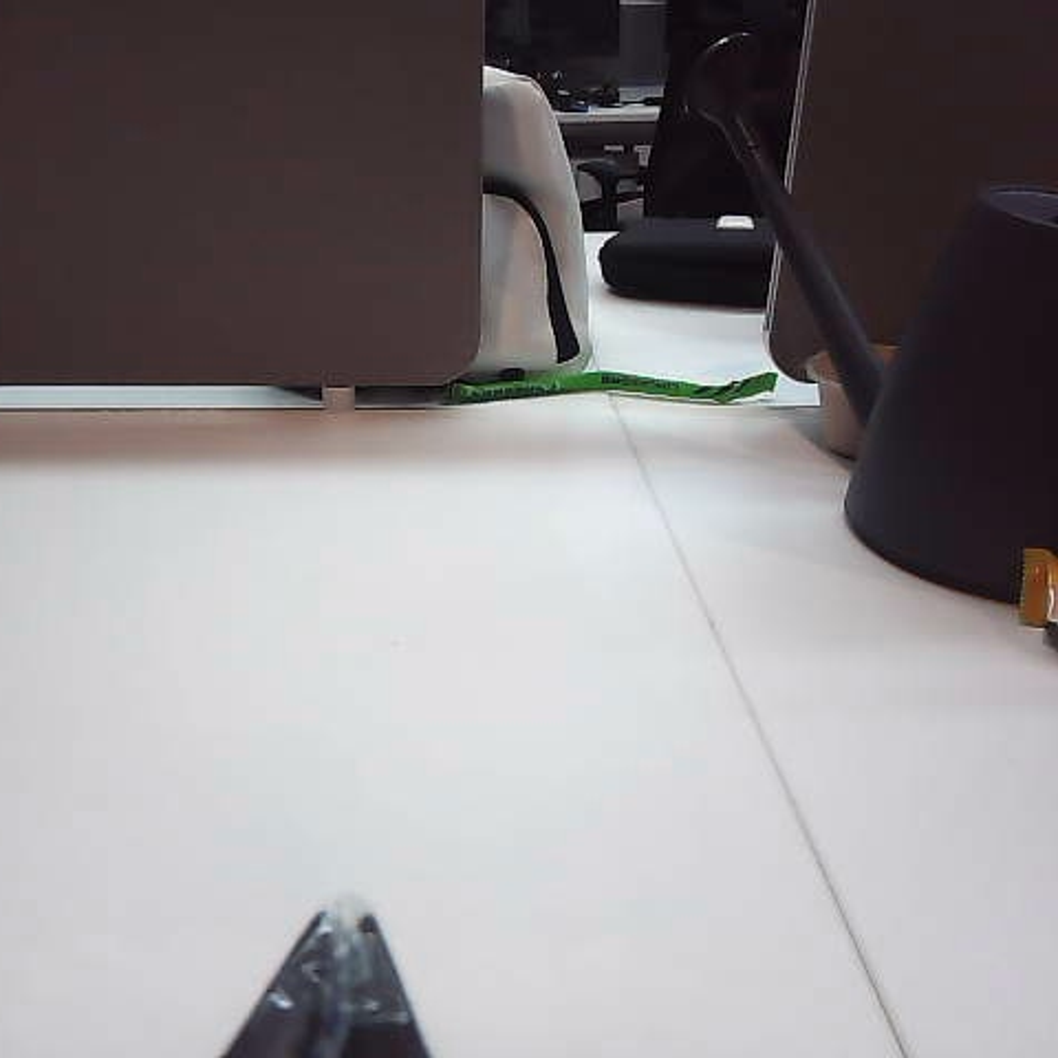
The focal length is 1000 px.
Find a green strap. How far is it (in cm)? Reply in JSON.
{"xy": [589, 380], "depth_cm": 76.6}
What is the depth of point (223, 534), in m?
0.540
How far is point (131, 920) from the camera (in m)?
0.305
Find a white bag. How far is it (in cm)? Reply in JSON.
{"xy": [530, 254], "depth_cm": 74.9}
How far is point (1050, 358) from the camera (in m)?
0.437
